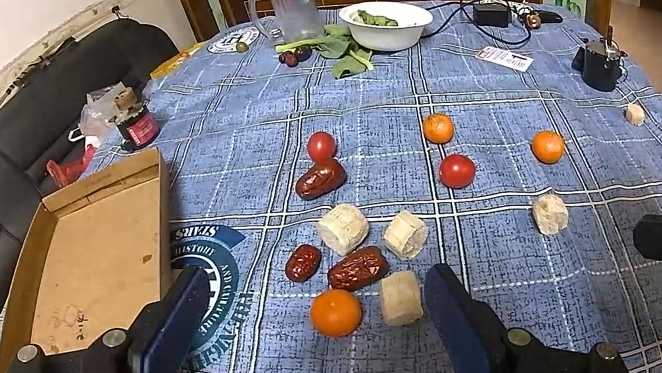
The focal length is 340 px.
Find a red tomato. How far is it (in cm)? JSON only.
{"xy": [456, 171], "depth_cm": 27.0}
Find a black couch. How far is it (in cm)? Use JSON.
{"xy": [33, 132], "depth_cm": 86.9}
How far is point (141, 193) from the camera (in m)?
0.376
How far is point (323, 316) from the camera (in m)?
0.204
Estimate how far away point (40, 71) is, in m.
0.953
